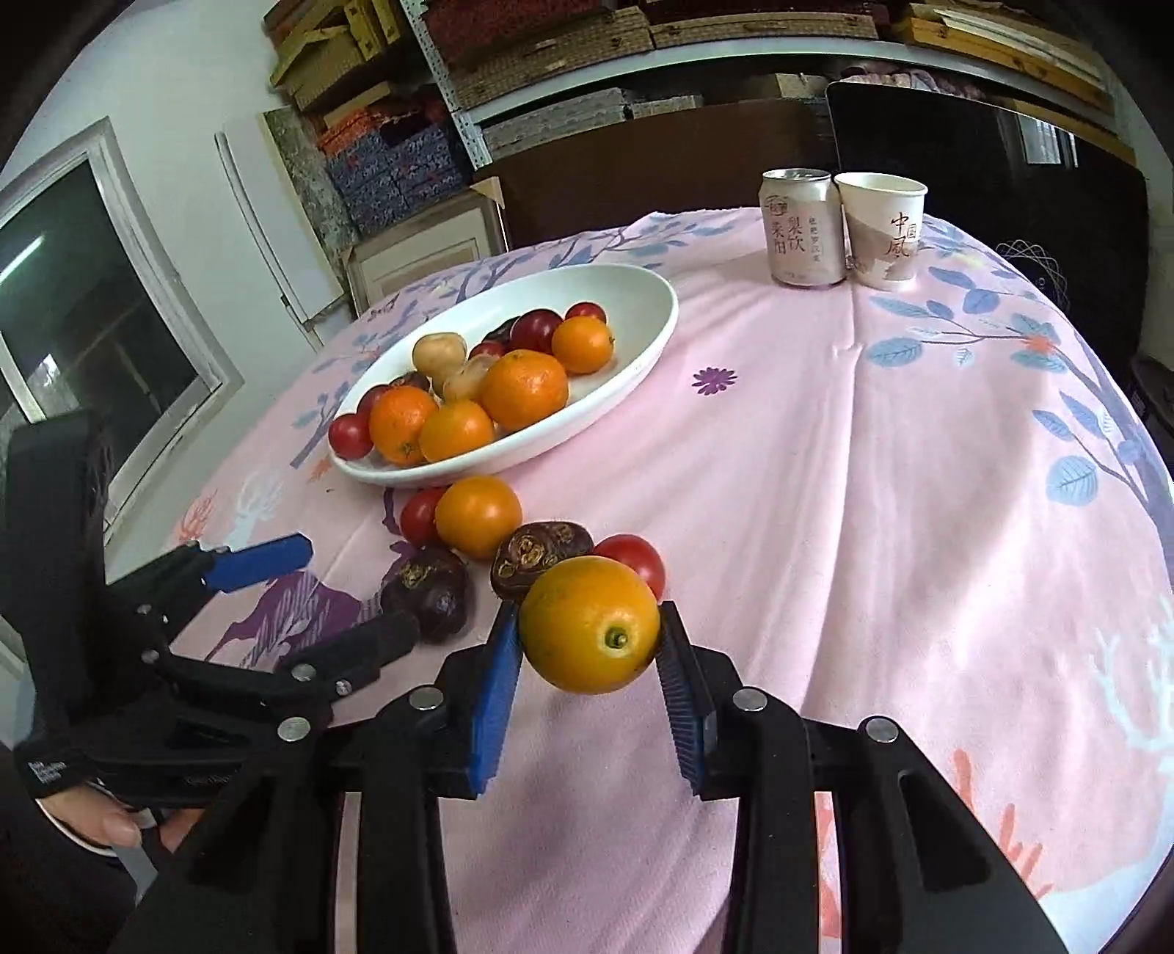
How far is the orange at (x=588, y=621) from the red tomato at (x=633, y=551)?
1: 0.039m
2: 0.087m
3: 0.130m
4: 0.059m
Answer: 4
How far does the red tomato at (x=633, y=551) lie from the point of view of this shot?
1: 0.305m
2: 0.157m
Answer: 2
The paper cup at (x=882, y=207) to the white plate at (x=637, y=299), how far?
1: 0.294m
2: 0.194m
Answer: 2
